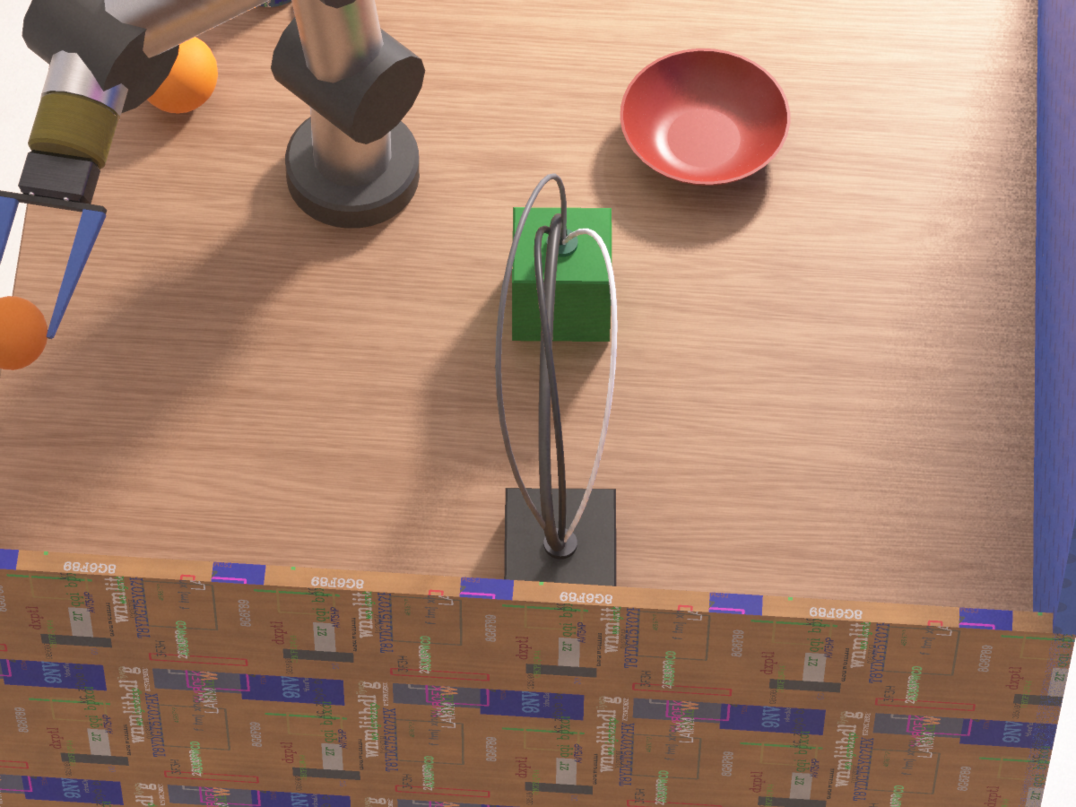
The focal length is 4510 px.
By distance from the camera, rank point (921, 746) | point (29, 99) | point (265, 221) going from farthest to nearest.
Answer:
1. point (29, 99)
2. point (265, 221)
3. point (921, 746)

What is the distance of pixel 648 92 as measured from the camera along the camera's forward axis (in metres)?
4.349

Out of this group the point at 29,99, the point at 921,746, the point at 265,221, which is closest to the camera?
the point at 921,746

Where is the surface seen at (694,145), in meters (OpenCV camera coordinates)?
(0.151, -0.248, 4.337)

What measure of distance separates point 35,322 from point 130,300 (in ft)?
0.904

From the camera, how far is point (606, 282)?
4.134 meters

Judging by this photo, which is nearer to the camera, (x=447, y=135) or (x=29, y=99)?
(x=447, y=135)

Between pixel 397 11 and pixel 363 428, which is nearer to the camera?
pixel 363 428

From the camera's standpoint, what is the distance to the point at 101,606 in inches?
153.51

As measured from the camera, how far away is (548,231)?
4.097 m

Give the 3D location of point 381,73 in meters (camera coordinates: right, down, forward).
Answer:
(-0.143, -0.301, 4.117)

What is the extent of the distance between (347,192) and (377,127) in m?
0.110

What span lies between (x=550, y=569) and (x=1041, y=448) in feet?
1.506

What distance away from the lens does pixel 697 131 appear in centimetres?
434.7

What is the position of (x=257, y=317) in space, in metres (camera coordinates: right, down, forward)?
(-0.263, -0.080, 4.227)

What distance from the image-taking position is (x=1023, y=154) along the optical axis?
433.8 cm

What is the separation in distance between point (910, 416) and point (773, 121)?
346 mm

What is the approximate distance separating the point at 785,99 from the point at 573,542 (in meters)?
0.550

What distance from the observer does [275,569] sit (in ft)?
12.660

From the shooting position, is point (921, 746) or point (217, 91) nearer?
point (921, 746)

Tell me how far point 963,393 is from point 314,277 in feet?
2.034

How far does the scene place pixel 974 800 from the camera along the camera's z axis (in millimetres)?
4081

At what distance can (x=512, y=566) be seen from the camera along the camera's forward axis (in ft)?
13.195
